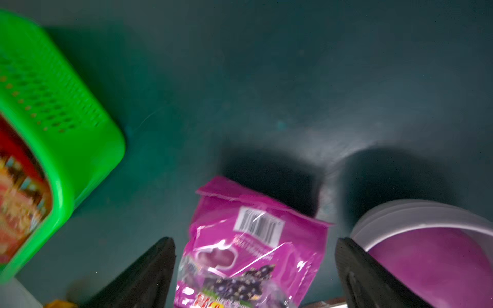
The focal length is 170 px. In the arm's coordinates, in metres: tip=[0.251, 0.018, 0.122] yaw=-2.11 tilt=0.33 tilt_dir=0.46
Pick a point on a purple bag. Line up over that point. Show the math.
Purple bag: at (252, 259)
Spot straight below the gripper: (277, 170)
Offset right in the image ≈ -0.010 m
Offset up in the image ≈ -0.055 m
Image right, in the arm's axes = (cos(yaw), sin(yaw)) = (cos(-2.11), sin(-2.11)) = (-0.513, -0.858)
Image up, in the arm's axes = (-sin(yaw), cos(yaw)) = (0.858, -0.513)
Move = offset right × image right + offset up × image up = -0.010 × (-0.513, -0.858) + (-0.055) × (0.858, -0.513) = (-0.042, 0.037) m
Goal = tip + move = (0.251, 0.018) + (-0.042, 0.037) = (0.209, 0.055) m
Length of the move = √((-0.042)² + 0.037²) = 0.056 m
Already lined up (within 0.02 m)? 0.056 ≥ 0.02, so no
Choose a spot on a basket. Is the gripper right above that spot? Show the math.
Basket: at (72, 137)
Spot straight below the gripper: (277, 170)
Offset right in the image ≈ -0.194 m
Offset up in the image ≈ 0.038 m
Image right, in the arm's axes = (cos(yaw), sin(yaw)) = (cos(-2.11), sin(-2.11)) = (-0.513, -0.858)
Image up, in the arm's axes = (-sin(yaw), cos(yaw)) = (0.858, -0.513)
Move = offset right × image right + offset up × image up = -0.194 × (-0.513, -0.858) + 0.038 × (0.858, -0.513) = (0.132, 0.147) m
Goal = tip + move = (0.251, 0.018) + (0.132, 0.147) = (0.383, 0.165) m
Length of the move = √(0.132² + 0.147²) = 0.198 m
Lined up (within 0.02 m)? 0.198 ≥ 0.02, so no
